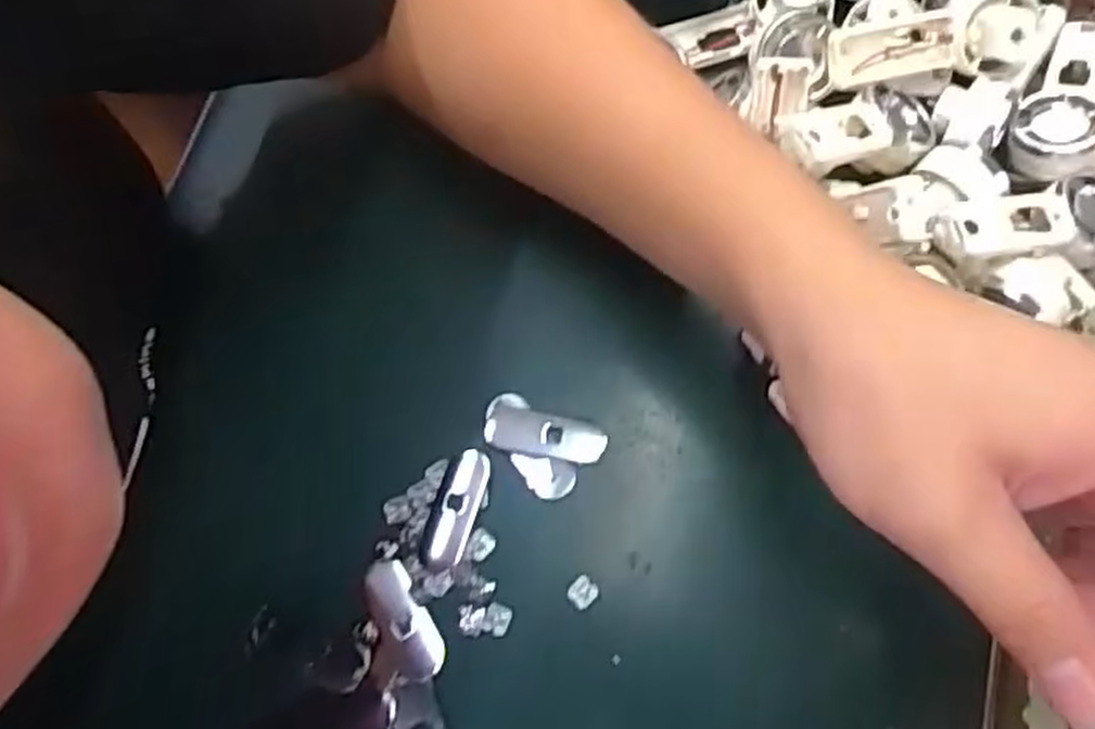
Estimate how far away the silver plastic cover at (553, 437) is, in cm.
36.4
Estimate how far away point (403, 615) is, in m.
0.339
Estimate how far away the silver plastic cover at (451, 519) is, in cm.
35.8
